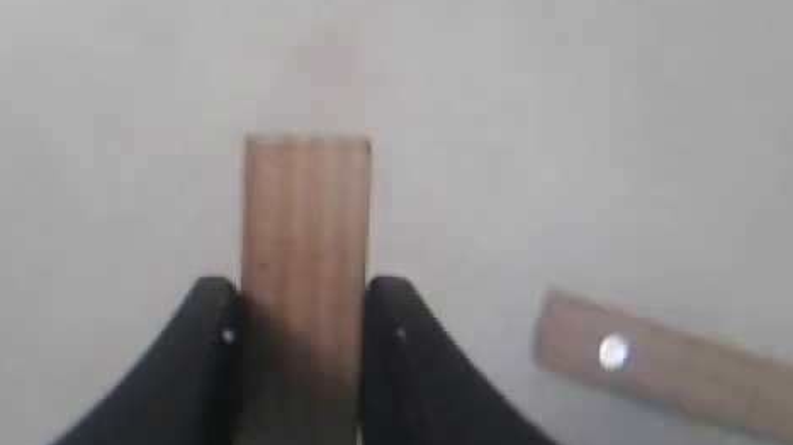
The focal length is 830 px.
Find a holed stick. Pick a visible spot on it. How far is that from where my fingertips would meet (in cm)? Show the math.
Where the fingertips would meet: at (304, 342), depth ≈ 12.0 cm
Holed stick: at (693, 372), depth ≈ 20.9 cm
Ahead = object depth - fingertip depth = 20.9 - 12.0 = 8.9 cm
Right of the fingertips ≈ 9.6 cm
Down from the fingertips ≈ 3.1 cm
Straight-line distance = sqrt(ahead^2 + right^2 + down^2) = sqrt(8.9^2 + 9.6^2 + 3.1^2) = 13.5 cm
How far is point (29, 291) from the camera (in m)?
0.219
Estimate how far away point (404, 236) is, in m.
0.216
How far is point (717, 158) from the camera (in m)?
0.214
